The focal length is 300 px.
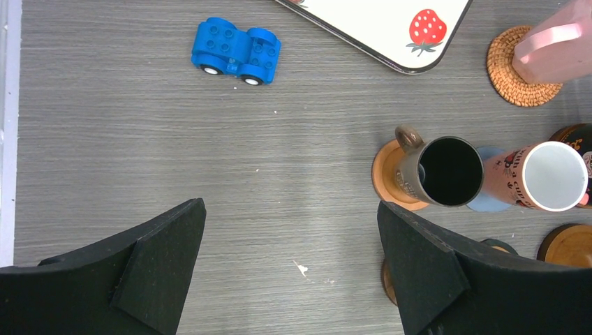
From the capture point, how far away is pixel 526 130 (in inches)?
15.27

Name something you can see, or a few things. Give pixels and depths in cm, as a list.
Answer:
- blue toy car (236, 51): 32.9 cm

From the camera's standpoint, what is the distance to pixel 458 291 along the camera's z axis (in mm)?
76

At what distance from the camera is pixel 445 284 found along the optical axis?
83 millimetres

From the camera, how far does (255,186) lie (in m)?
0.35

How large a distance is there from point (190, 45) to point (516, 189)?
388 mm

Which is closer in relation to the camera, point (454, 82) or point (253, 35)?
point (253, 35)

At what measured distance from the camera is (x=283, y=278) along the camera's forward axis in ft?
1.15

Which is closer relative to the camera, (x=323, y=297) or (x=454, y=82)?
(x=323, y=297)

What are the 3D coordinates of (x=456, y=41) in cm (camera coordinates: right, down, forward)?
(20.8, -16.4, 38.7)

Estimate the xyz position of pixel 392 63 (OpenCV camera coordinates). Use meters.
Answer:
(0.117, -0.127, 0.363)

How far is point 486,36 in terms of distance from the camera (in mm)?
392

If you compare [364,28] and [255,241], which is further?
[364,28]

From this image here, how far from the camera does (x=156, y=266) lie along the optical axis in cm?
9.7

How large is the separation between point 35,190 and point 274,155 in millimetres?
271

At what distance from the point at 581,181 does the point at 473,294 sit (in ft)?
1.07

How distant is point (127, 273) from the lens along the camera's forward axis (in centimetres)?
8.0

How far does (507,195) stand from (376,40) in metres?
0.23
